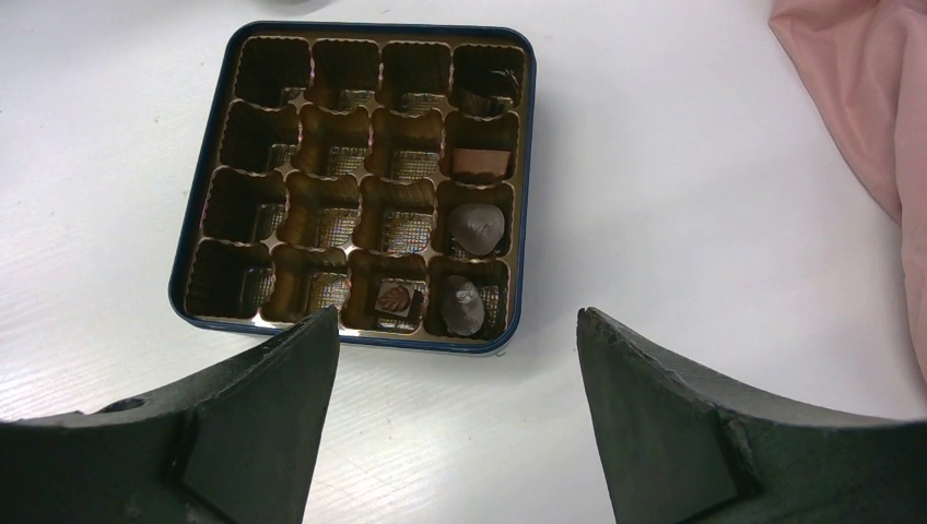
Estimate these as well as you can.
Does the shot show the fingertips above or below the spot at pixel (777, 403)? Above.
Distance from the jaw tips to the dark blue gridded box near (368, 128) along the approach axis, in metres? 0.167 m.
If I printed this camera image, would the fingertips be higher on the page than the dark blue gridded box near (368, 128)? No.
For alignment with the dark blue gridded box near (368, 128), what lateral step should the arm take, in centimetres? Left: 5.5 cm.
